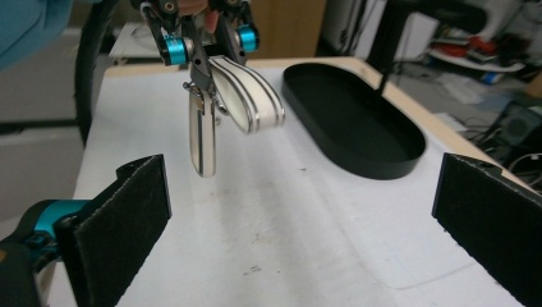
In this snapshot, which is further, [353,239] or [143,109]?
[143,109]

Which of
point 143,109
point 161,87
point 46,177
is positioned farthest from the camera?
point 46,177

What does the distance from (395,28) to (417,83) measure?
1282 mm

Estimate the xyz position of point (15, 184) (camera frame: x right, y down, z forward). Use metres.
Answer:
(-1.004, 0.125, 1.088)

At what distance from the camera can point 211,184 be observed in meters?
0.323

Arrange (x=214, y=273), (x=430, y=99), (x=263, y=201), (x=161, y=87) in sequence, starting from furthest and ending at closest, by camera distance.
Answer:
(x=430, y=99)
(x=161, y=87)
(x=263, y=201)
(x=214, y=273)

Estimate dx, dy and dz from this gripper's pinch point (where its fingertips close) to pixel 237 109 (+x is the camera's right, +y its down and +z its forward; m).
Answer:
(-0.025, -0.027, 0.020)

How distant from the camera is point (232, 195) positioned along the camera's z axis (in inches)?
12.34

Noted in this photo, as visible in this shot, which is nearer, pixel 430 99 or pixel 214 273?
pixel 214 273

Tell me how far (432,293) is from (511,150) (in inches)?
57.24

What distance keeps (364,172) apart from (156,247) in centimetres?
25.3

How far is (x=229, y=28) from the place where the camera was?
17.0 cm

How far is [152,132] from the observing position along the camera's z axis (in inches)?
15.22

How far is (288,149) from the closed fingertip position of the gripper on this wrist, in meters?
0.276

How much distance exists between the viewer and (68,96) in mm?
1604

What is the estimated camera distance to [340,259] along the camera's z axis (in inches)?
10.49

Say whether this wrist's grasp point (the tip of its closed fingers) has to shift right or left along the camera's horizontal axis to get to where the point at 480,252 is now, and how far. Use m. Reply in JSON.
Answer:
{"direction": "right", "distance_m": 0.048}

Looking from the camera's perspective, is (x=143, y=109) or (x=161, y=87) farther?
(x=161, y=87)

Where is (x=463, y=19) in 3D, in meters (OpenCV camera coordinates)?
(0.203, -0.140, 0.291)

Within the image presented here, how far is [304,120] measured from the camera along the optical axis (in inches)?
16.62

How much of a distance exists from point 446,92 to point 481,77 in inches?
21.17

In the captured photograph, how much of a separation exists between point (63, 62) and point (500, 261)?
98.08 inches

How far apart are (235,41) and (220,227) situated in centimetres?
18.2

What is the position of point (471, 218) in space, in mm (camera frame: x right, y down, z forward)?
(56, 18, 78)

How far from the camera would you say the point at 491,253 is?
0.072 meters

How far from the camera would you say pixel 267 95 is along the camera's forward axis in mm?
126

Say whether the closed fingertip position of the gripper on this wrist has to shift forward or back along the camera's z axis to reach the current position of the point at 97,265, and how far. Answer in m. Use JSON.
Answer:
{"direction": "back", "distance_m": 0.056}
